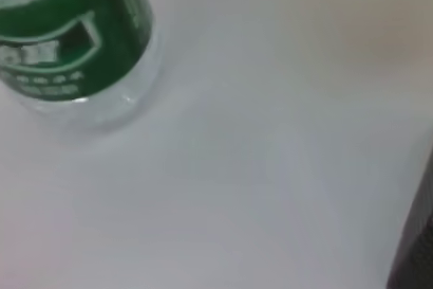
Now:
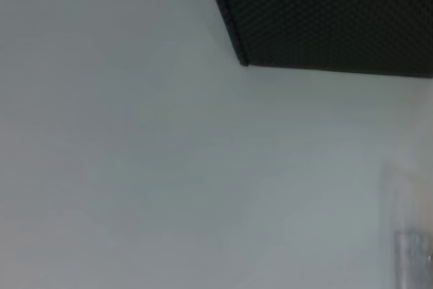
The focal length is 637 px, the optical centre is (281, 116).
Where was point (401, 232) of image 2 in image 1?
out of view
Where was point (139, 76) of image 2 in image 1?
[276, 266]
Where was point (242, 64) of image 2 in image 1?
[388, 288]
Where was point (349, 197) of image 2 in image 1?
out of view
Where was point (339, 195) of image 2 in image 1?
out of view
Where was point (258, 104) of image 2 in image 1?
out of view
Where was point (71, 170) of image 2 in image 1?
out of view
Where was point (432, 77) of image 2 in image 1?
out of view
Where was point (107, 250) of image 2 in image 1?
out of view
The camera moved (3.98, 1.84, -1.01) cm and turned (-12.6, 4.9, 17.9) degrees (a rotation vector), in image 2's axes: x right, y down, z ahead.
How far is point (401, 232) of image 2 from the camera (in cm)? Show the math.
Same point in image 1: out of view, so can't triangulate
Estimated depth ≈ 21.8 cm
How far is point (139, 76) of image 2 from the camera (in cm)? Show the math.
Same point in image 1: (276, 266)
Lens distortion: small
Without the rotation = (276, 266) rotated by (12.6, -4.9, -17.9) degrees = (247, 128)
Shift in x = 247 - 139 = 108 px
Pixels from centre = 247 - 281 = -34 px
Depth = (focal length × move right - pixels from centre × move ahead) / shift = (637 × 3.98 - (-34) × (-1.01)) / 108 = (2535.26 - 34.34) / 108 = 2500.92 / 108 = 23.2 cm
